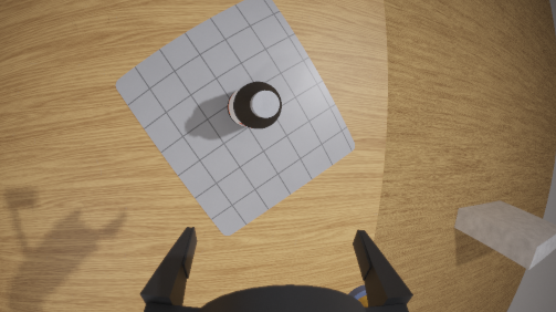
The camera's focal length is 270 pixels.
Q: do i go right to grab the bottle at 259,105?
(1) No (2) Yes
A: (1)
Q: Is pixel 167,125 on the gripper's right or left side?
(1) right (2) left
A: (2)
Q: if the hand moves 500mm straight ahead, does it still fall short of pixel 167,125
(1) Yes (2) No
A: (2)
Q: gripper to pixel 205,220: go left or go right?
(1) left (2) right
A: (1)
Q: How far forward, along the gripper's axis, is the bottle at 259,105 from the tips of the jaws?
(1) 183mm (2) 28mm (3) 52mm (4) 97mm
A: (1)
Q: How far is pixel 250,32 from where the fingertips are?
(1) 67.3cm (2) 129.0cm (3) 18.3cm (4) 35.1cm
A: (4)
